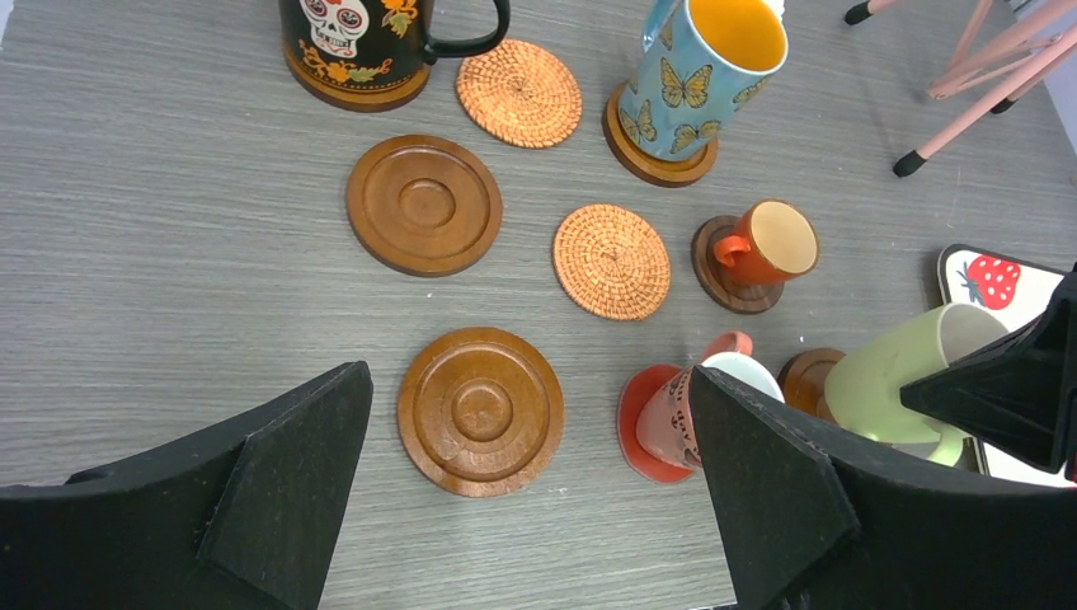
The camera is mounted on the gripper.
Q1. Which side of the photo is the orange cup on, left or right?
A1. Right.

Q2. If I add a logo on one half, which half makes it overlap the orange cup, left or right?
A2. Right.

